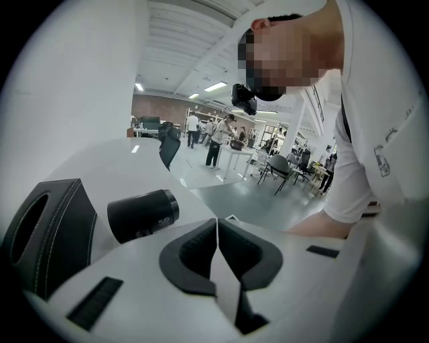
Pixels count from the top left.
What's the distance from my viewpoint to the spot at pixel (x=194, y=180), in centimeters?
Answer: 223.2 centimeters
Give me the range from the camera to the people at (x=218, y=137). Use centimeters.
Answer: 259.3 centimeters
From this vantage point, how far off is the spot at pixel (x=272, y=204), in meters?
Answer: 1.775 meters
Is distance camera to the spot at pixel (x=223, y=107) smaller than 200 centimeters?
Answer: no
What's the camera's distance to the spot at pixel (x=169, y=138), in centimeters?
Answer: 146.1 centimeters
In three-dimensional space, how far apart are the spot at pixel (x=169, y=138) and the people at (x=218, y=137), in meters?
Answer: 1.449 meters
